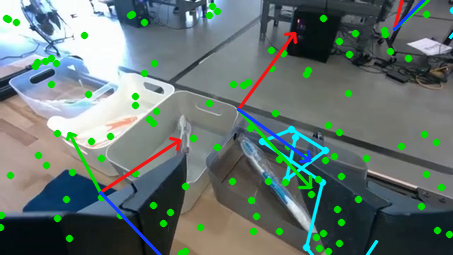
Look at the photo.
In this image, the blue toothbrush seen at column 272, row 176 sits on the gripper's right.
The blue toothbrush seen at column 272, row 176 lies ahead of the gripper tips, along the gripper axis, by 21.1cm.
